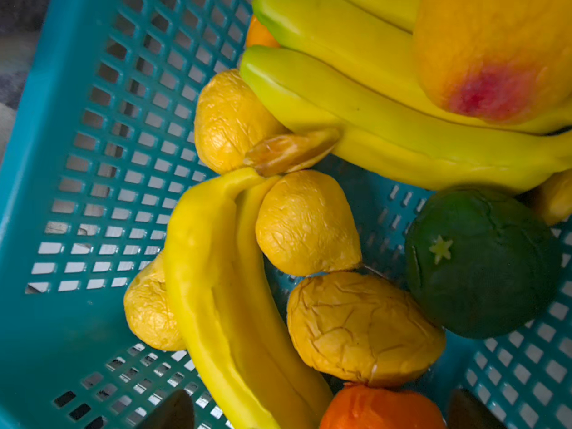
### For a robot that picked up the larger yellow fruit at <511, 28>, which way would it carry it to reach the small yellow fruit at <306, 225>, left or right in the frame?
left

### In this photo, which way must the small yellow fruit at <306, 225> travel vertically to reach the larger yellow fruit at <511, 28>: up or down?
up

### Against the larger yellow fruit at <511, 28> as a reference, what is the depth of the small yellow fruit at <306, 225> relative to the camera? Answer farther or closer.
farther

